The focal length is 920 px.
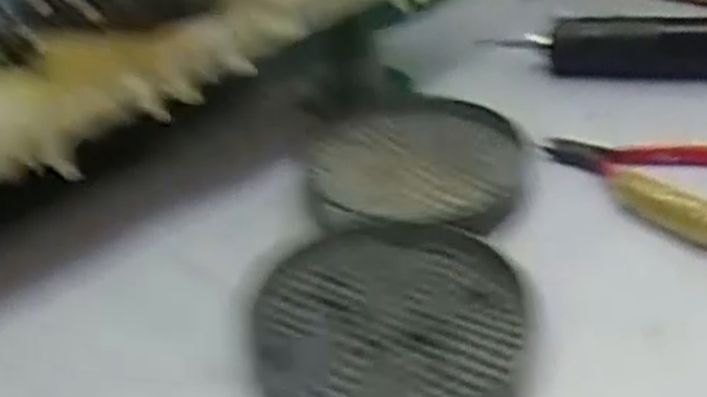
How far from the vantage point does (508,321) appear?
36.2 cm

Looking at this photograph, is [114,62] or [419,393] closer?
[419,393]

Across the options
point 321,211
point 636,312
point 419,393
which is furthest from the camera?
point 321,211

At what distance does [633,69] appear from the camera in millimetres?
547

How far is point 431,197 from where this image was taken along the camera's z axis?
1.406ft

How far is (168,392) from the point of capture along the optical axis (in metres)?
0.352

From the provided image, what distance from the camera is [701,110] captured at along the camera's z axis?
54.5 cm

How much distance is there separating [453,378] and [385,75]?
244mm

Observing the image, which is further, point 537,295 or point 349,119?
point 349,119

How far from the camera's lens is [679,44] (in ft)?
1.773

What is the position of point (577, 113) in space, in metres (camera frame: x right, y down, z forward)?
(0.136, -0.052, 0.555)

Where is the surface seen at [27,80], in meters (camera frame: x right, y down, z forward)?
(-0.130, -0.047, 0.370)

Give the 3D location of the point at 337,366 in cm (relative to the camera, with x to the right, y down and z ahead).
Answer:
(-0.6, 6.3, 34.5)

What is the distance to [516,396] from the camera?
34.1 cm

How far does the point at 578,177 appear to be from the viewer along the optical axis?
17.78 inches

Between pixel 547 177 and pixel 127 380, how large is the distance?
0.223 metres

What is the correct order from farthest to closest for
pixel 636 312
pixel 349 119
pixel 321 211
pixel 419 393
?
pixel 349 119 → pixel 321 211 → pixel 636 312 → pixel 419 393

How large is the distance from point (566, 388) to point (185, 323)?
15.4 centimetres

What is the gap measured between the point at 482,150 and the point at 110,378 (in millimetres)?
212

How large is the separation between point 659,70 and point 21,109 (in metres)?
0.366

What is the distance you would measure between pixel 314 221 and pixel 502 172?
102 millimetres

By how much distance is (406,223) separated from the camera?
410 millimetres

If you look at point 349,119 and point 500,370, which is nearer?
point 500,370
